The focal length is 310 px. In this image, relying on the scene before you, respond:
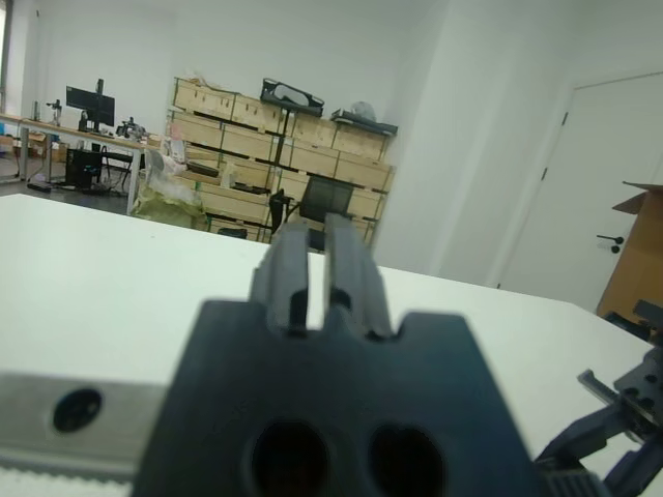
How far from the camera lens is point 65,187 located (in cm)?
344.1

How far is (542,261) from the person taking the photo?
7.382 feet

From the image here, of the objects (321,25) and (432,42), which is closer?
(432,42)

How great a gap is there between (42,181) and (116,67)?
154.4 cm

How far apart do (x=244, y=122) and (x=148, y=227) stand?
2583mm

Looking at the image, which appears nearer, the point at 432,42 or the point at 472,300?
the point at 472,300

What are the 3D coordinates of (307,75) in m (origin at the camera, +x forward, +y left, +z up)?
(3.197, 0.093, 1.836)

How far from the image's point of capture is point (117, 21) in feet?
10.601

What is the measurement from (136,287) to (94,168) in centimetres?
404.9

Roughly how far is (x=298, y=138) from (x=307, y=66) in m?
0.834

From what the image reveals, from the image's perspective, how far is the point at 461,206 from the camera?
107.83 inches

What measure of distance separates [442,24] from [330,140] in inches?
51.00

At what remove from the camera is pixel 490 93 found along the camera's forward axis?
8.420 ft

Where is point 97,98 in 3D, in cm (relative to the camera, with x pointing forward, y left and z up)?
(312.5, 225.8, 156.7)

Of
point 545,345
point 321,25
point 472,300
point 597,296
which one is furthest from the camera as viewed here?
point 321,25

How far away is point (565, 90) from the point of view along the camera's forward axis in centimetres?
245.9

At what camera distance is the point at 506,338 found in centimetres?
49.5

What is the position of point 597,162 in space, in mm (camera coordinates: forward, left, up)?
(2020, -1898, 595)

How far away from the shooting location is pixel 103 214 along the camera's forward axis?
63.9 centimetres

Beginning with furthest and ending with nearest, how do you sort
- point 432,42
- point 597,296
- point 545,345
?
point 432,42 > point 597,296 > point 545,345

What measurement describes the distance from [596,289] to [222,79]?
3621 mm

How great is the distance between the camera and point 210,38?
310.3cm

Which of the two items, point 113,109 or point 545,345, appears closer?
point 545,345
